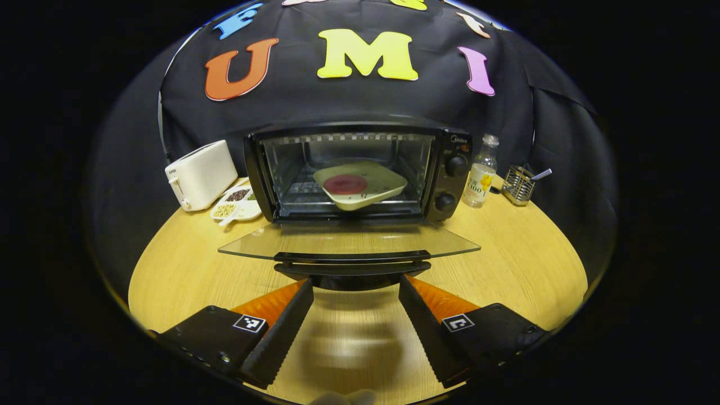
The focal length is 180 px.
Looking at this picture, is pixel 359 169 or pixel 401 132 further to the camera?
pixel 359 169

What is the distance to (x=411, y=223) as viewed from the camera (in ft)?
0.95

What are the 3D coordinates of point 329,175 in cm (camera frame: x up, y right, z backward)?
(6.9, -5.5, -34.0)

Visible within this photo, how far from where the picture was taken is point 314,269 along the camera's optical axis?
13.9 centimetres

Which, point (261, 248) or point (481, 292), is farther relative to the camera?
point (261, 248)

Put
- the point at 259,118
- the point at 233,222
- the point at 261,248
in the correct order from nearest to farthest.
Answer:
the point at 261,248
the point at 233,222
the point at 259,118

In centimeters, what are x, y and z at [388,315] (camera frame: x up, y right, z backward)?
(-14.4, 3.5, -17.1)

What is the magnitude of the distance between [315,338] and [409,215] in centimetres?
24.7

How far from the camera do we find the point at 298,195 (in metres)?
0.32

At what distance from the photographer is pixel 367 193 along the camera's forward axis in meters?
0.29

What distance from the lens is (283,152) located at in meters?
0.29

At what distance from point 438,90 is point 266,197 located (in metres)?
0.66

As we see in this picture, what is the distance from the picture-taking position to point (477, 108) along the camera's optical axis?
0.49m

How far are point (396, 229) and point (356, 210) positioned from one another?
8.2 cm

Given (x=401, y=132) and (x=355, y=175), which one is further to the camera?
(x=355, y=175)

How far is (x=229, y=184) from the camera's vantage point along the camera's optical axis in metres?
0.45

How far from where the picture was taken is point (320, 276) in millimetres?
134

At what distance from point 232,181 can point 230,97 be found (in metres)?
0.36

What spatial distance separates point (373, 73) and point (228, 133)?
1.814 ft

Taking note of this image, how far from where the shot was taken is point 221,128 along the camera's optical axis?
0.45 meters

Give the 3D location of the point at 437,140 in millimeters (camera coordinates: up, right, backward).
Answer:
(102, 106, -211)

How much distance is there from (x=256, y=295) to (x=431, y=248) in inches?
10.80

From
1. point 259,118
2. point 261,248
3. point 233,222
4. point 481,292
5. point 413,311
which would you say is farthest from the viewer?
point 259,118
